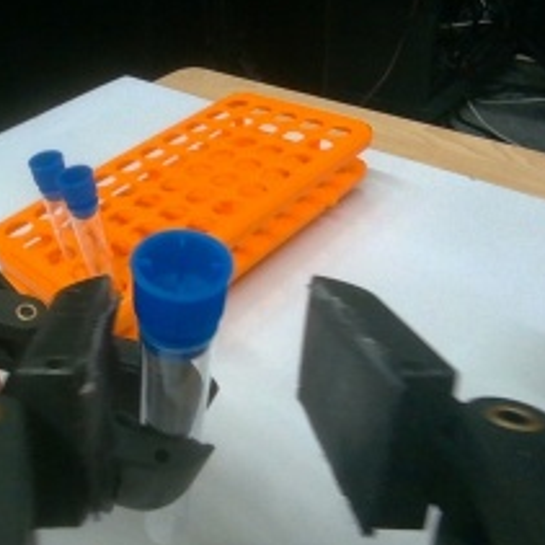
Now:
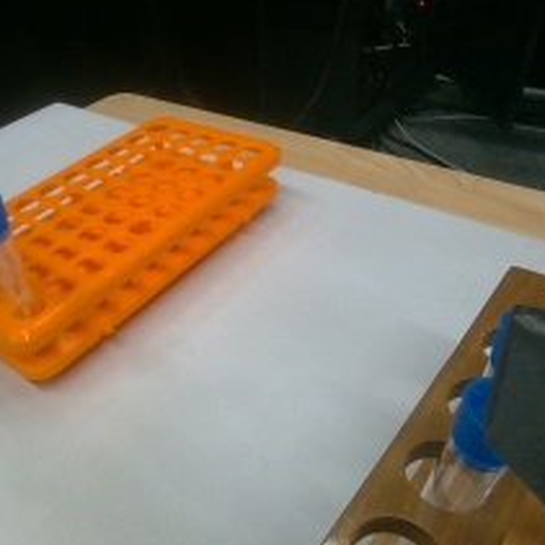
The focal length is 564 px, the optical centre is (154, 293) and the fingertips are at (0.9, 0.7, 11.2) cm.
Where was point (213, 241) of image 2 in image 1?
[296, 225]
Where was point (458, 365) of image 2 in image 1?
out of view
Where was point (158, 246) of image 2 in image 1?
[243, 228]
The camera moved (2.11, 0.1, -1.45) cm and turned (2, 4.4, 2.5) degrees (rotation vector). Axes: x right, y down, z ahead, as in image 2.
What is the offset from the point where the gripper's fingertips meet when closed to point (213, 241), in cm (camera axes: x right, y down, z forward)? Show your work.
Match in image 1: (296, 225)
Lens distortion: small
Corrected for the turn = (296, 225) rotated by (-2, -4.4, -2.5) degrees = (248, 241)
Shift in x = 248 - 213 = 35 px
Pixels from centre = 248 - 154 = 94 px
Depth = (focal length * move right - pixels from centre * move ahead) / shift = (564 * 2.11 - 94 * (-1.45)) / 35 = (1190.04 - (-136.3)) / 35 = 1326.34 / 35 = 37.9 cm
Right of the camera = (x - centre x) * depth / focal length = (213 - 154) * 37.9 / 564 = 4.0 cm
Down from the camera = (y - centre y) * depth / focal length = (241 - 293) * 37.9 / 564 = -3.5 cm
Offset = (right, down, depth) - fingertips = (4.0, -3.5, 37.9) - (0.9, 0.7, 11.2) = (3.1, -4.2, 26.7) cm
Would closing now pinch that exact spot? no
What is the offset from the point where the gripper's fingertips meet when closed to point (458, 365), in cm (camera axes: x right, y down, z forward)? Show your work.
Match in image 1: out of view, so can't triangulate
Depth by eye: about 18.4 cm
Right of the camera = (x - centre x) * depth / focal length = (458 - 154) * 18.4 / 564 = 9.9 cm
Down from the camera = (y - centre y) * depth / focal length = (365 - 293) * 18.4 / 564 = 2.3 cm
Offset = (right, down, depth) - fingertips = (9.9, 2.3, 18.4) - (0.9, 0.7, 11.2) = (9.0, 1.6, 7.2) cm
Would closing now pinch that exact spot? no
